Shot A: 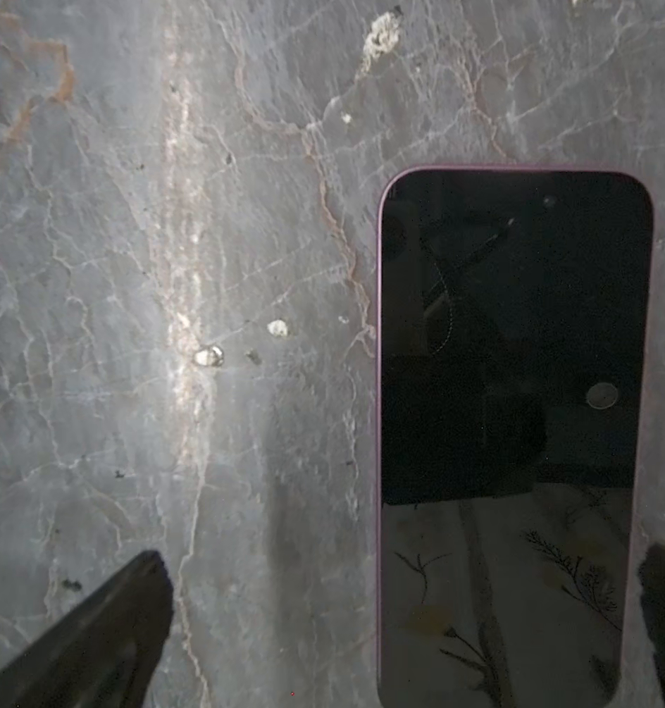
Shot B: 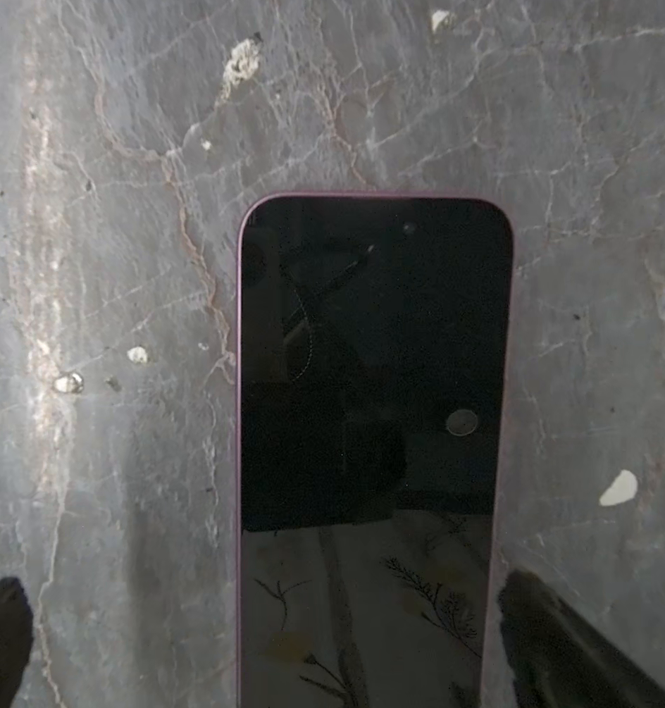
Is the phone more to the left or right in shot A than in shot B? right
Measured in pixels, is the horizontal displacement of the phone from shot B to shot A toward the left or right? right
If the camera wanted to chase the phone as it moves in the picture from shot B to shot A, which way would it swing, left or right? right
